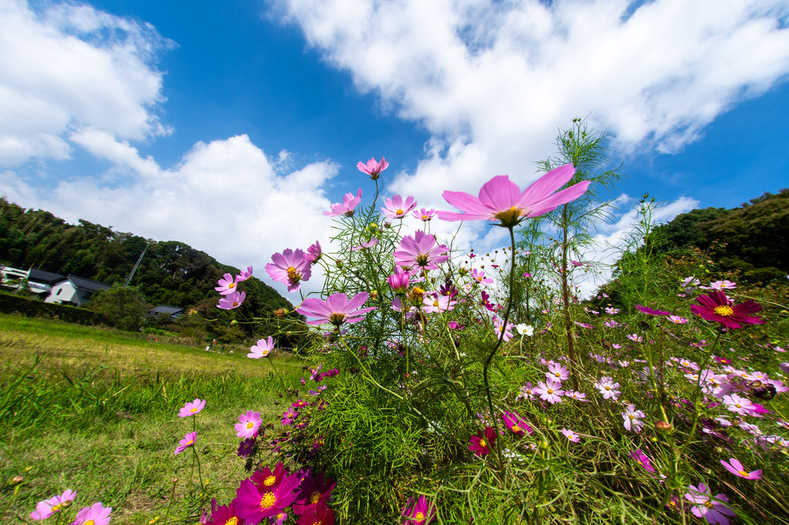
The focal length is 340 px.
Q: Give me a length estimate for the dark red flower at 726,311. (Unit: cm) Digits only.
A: 7.3
